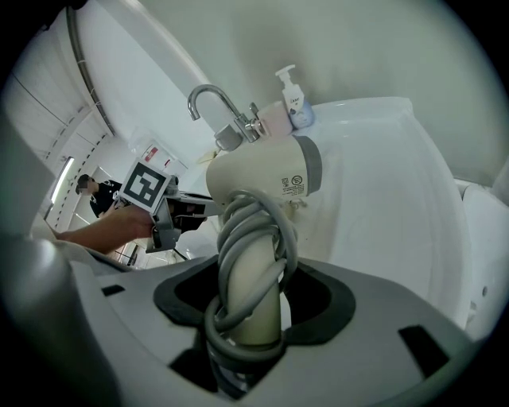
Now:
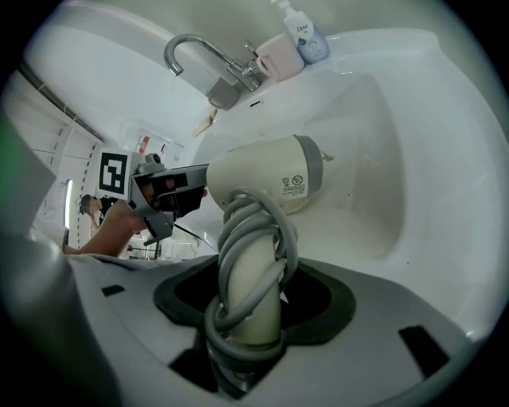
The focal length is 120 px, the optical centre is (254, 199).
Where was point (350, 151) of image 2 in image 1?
[314, 204]
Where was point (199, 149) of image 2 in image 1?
[199, 176]
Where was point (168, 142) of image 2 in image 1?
[173, 159]
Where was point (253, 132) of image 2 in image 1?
hidden
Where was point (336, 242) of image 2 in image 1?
hidden
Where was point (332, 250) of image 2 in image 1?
hidden
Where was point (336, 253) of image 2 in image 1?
hidden
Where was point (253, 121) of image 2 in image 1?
hidden
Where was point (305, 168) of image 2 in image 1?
moved
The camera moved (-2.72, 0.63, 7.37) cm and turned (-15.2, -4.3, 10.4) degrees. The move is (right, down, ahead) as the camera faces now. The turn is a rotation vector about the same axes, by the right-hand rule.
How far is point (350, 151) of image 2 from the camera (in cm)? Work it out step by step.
Same point in image 1: (314, 204)
Lens distortion: too large to triangulate
Depth by eye ≈ 20.2 cm
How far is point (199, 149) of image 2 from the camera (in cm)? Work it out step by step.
Same point in image 1: (199, 176)
Lens distortion: too large to triangulate
Depth by eye ≈ 49.0 cm
